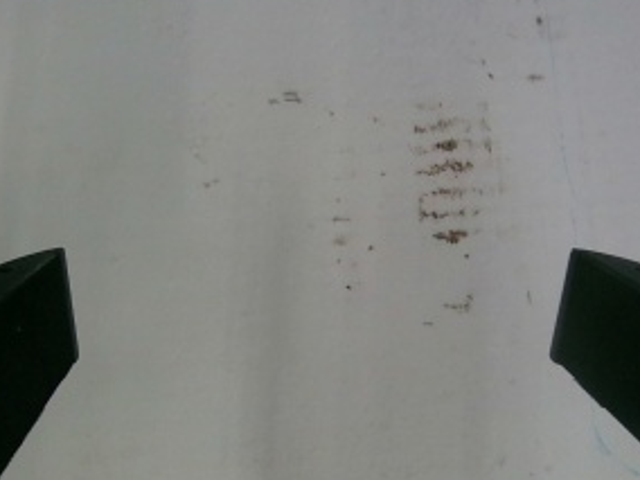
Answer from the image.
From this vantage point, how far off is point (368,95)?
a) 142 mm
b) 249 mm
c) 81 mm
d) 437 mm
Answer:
b
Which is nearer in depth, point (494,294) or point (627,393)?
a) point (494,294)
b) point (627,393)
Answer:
b
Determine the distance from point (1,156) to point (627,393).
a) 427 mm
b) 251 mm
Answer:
b
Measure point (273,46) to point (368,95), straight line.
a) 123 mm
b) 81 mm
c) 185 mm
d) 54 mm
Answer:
d
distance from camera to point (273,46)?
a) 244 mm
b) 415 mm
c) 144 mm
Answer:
a
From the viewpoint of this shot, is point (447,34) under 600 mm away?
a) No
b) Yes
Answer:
b
